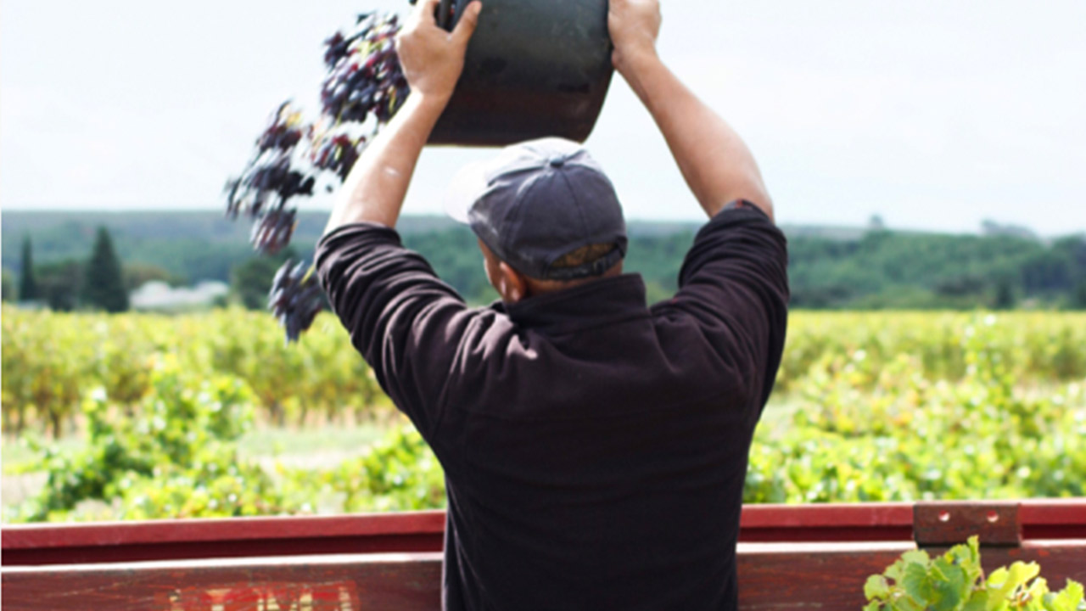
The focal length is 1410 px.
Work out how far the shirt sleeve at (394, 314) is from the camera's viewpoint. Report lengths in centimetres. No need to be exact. Estimated at 172 centimetres.
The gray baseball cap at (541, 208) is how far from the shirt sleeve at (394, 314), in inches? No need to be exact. Roughly 9 inches.
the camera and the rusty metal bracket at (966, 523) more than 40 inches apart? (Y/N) Y
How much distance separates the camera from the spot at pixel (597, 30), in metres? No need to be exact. Roughly 2.04 metres.
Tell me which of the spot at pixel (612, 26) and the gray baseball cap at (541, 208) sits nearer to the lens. The nearer one is the gray baseball cap at (541, 208).
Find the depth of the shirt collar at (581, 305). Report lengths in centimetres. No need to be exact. Roughly 170 centimetres from the viewpoint.
